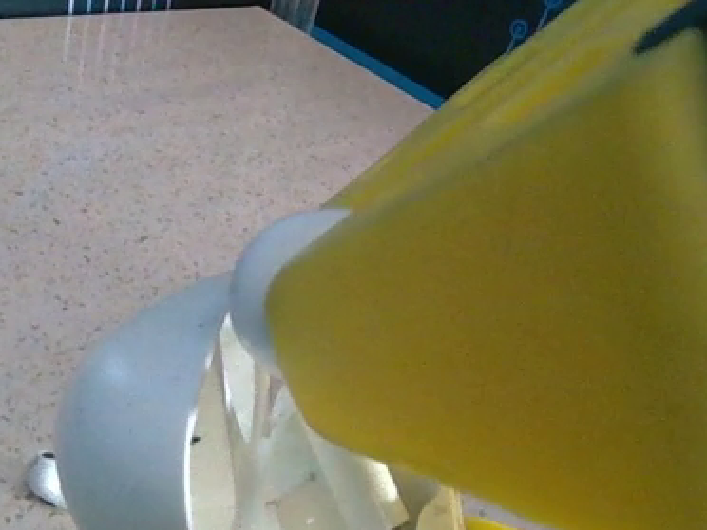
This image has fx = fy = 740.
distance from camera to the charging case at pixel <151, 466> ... 5.6 cm
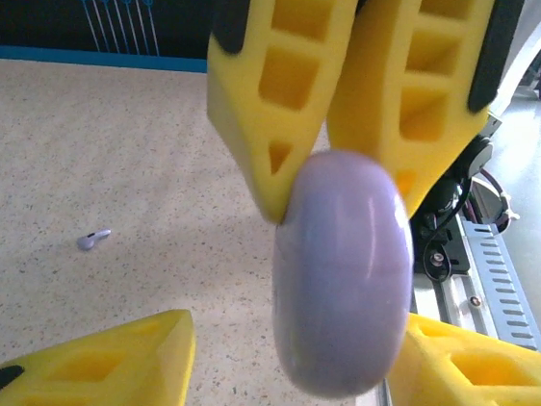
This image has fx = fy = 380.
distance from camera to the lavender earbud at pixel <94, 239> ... 39.3 cm
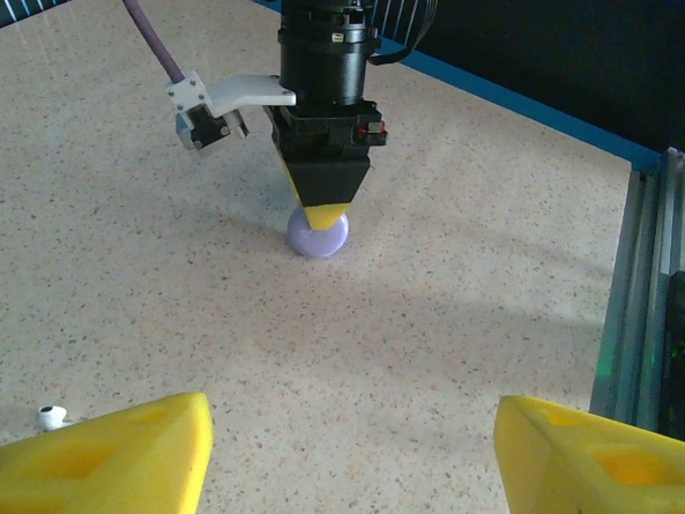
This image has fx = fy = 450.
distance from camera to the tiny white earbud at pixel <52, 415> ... 26.8 cm
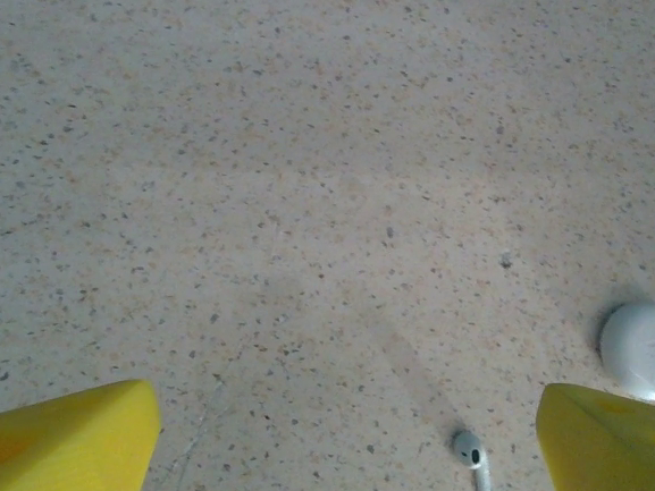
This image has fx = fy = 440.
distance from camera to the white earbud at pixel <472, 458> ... 20.4 cm
